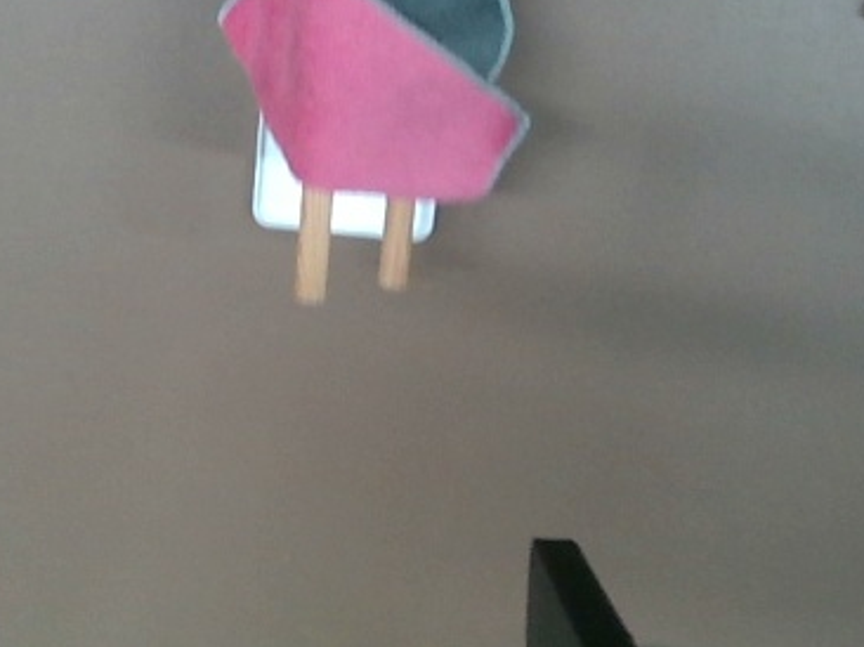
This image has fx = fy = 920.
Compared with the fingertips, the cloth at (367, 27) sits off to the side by 1.2 inches to the right.
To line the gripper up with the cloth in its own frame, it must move 5.2 inches up.
